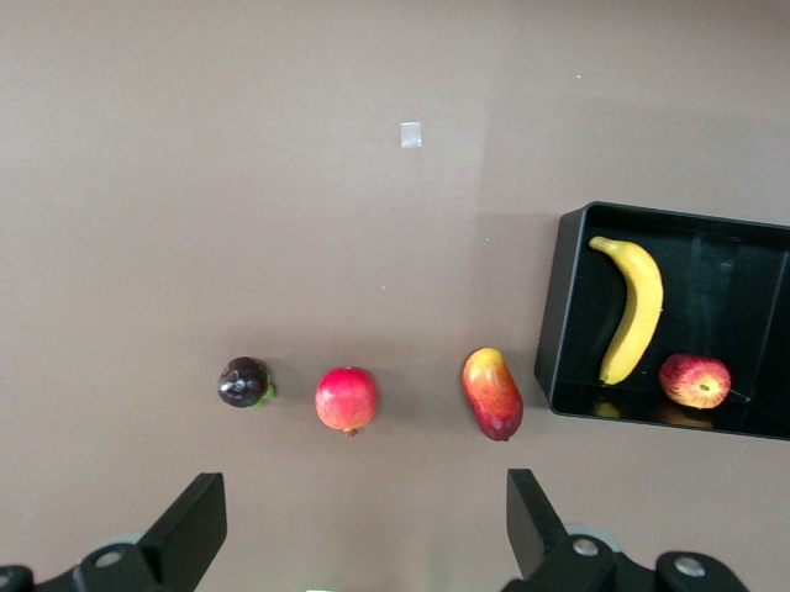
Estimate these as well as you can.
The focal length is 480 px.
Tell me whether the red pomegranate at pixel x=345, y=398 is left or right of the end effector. Left
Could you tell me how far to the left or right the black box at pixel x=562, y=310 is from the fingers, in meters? Right 0.195 m
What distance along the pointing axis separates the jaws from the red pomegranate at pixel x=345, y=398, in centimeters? About 40.4 cm
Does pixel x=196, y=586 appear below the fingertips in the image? Yes
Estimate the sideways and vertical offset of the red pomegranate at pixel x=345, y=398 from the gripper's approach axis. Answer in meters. Left 0.055 m / down 0.091 m
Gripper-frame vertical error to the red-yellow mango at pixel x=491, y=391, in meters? Down 0.084 m
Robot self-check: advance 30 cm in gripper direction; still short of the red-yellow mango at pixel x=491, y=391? Yes
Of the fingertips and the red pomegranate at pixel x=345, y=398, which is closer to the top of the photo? The red pomegranate at pixel x=345, y=398
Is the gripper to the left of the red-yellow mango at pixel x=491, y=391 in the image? Yes
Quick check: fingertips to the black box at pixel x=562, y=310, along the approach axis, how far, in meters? About 0.380 m
